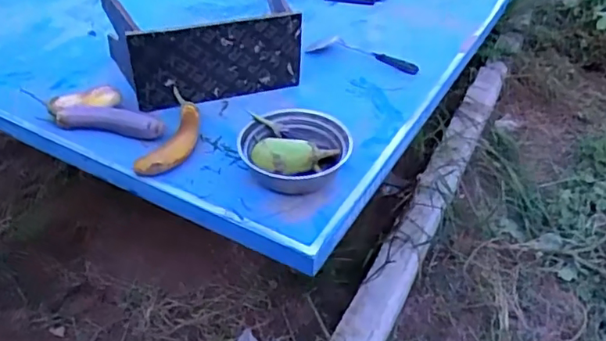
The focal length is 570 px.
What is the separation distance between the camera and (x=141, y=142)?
1157 millimetres

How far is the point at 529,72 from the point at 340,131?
1540 millimetres

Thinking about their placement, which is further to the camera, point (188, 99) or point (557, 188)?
point (557, 188)

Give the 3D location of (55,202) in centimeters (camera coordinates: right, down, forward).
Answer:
(-81.7, 10.4, 186.2)

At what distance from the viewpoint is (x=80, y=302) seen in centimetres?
153.4

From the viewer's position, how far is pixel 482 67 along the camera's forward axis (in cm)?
233.7

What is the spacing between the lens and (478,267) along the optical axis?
62.57 inches

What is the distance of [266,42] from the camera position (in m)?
1.246

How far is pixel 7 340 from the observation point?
4.701ft

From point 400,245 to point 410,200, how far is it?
20.3 cm

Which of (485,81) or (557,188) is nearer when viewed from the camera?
(557,188)

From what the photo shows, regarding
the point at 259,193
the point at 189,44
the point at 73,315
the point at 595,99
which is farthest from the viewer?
the point at 595,99

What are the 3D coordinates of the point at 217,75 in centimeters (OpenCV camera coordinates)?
(-19.0, -21.2, 125.7)

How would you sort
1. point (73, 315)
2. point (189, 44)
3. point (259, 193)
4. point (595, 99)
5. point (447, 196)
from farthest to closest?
point (595, 99) > point (447, 196) > point (73, 315) > point (189, 44) > point (259, 193)

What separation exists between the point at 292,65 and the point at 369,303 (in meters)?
0.614

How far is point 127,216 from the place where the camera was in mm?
1877

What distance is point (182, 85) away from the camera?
1242 mm

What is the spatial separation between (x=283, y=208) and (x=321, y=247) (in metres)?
0.112

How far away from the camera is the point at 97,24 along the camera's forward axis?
1500 mm

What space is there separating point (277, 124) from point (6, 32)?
82.0cm

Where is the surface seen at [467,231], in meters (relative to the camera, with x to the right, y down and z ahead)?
(0.499, 0.183, 1.737)

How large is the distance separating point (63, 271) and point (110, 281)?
13.1cm

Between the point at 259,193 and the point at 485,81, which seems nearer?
the point at 259,193
